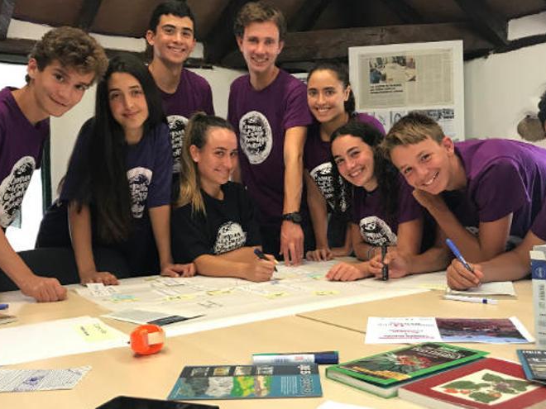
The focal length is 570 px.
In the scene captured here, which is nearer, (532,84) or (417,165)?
(417,165)

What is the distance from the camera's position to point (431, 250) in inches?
80.2

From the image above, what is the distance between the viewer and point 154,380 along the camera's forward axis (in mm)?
932

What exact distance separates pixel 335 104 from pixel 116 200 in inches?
39.2

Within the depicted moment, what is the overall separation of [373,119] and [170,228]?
98 cm

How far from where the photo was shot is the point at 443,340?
109 cm

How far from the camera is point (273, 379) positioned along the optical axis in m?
0.90

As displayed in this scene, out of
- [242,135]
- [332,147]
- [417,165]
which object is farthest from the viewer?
[242,135]

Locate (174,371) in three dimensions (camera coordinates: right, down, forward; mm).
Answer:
(-168, 285, 979)

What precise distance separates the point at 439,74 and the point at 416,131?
3.37 meters

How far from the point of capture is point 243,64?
5548 millimetres

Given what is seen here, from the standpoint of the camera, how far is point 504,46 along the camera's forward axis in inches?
192

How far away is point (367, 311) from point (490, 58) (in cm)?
426

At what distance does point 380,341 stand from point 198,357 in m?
0.35

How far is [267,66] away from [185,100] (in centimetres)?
40

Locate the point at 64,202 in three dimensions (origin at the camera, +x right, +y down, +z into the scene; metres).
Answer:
(-0.79, -0.01, 2.19)

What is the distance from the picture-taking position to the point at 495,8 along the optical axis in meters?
4.79

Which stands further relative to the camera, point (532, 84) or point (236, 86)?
point (532, 84)

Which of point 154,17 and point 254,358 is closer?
point 254,358

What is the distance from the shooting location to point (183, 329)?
126 cm

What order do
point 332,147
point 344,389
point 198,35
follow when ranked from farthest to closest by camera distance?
point 198,35
point 332,147
point 344,389

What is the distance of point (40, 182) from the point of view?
480 cm

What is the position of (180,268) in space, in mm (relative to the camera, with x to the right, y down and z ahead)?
(-334, 231, 2077)
